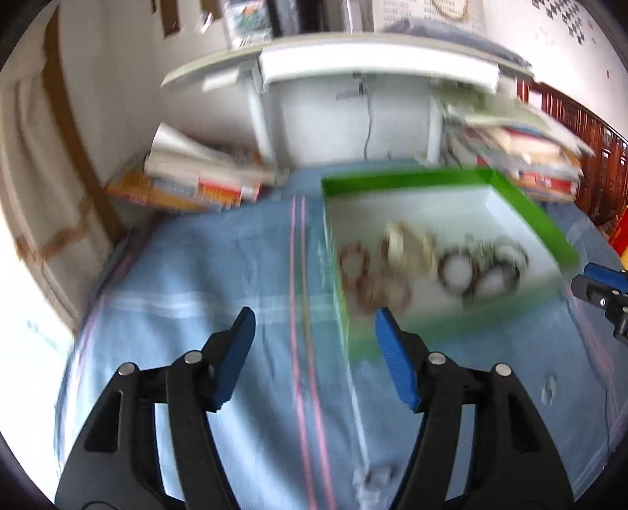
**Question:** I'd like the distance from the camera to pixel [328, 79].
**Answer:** 39.2 centimetres from the camera.

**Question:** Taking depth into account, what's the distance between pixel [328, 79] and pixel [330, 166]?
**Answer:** Best guess: 19.4 centimetres.

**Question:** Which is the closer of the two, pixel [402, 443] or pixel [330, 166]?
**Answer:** It's pixel [402, 443].

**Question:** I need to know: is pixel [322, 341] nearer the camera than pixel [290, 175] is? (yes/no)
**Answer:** Yes

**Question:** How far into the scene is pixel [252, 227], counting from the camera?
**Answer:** It's 35.2 centimetres away.

